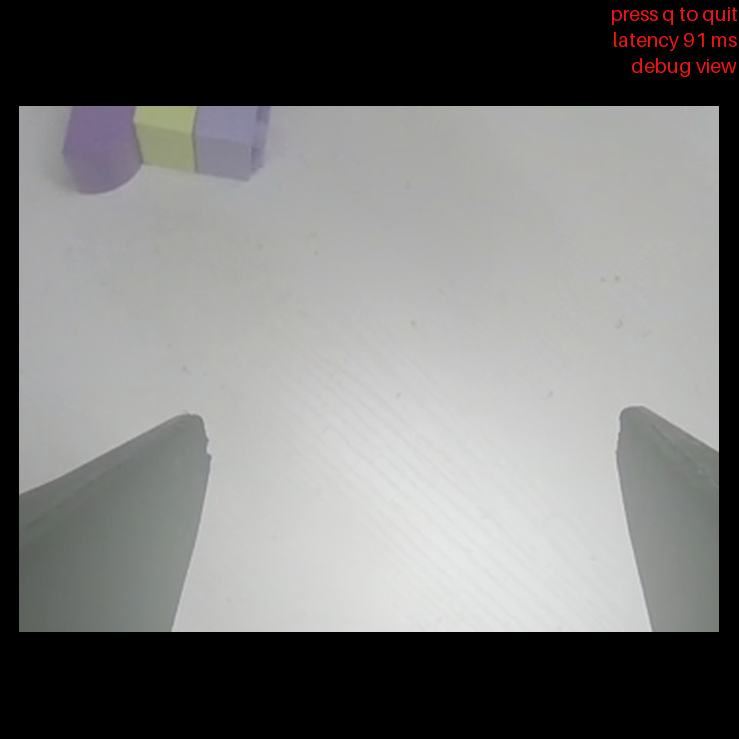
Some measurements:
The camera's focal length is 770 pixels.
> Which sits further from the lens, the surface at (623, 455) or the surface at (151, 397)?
The surface at (151, 397).
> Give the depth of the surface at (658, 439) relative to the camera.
11.9 cm.
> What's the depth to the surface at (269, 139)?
29.4 cm.
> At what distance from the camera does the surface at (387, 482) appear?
27.7 cm.
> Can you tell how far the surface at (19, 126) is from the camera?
27.9 cm.
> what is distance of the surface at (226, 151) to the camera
26.8 cm.
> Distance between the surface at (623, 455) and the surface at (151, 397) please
17.7 cm.
